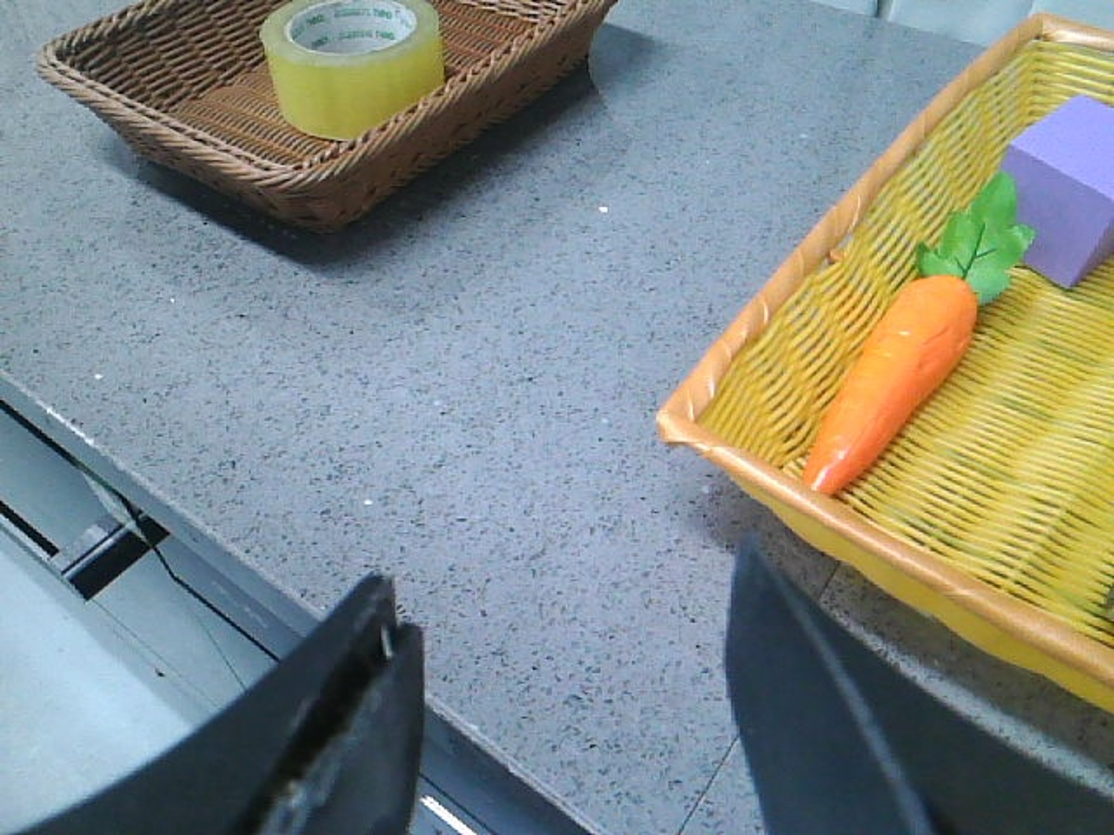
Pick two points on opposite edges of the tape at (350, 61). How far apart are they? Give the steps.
Physical span ≈ 10.4 cm
Opposite edges: (270, 69), (442, 69)
Span in the image = 442 - 270 = 172 px
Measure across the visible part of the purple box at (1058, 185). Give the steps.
Physical span ≈ 8.5 cm
Opposite edges: (1058, 110), (1058, 282)
Span in the image = 282 - 110 = 172 px
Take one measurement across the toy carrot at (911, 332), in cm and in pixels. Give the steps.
Physical span ≈ 3.8 cm
Opposite edges: (883, 315), (958, 362)
Span in the image = sqrt((958 - 883)^2 + (362 - 315)^2) = 89 px
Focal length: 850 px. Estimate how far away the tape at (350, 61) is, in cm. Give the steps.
Depth = focal length * physical span / span in the image = 850 * 10.4 / 172 = 51.4 cm
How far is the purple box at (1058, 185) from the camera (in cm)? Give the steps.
Depth = focal length * physical span / span in the image = 850 * 8.5 / 172 = 42.0 cm
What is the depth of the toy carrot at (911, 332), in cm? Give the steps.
Depth = focal length * physical span / span in the image = 850 * 3.8 / 89 = 36.3 cm
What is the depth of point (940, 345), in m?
0.378
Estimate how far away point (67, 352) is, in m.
0.437
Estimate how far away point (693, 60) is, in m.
0.640
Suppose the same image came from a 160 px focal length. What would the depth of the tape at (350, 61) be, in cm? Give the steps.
Depth = focal length * physical span / span in the image = 160 * 10.4 / 172 = 9.7 cm
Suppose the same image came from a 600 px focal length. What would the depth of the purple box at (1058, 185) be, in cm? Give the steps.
Depth = focal length * physical span / span in the image = 600 * 8.5 / 172 = 29.7 cm
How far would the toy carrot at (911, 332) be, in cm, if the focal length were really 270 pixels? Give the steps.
Depth = focal length * physical span / span in the image = 270 * 3.8 / 89 = 11.5 cm
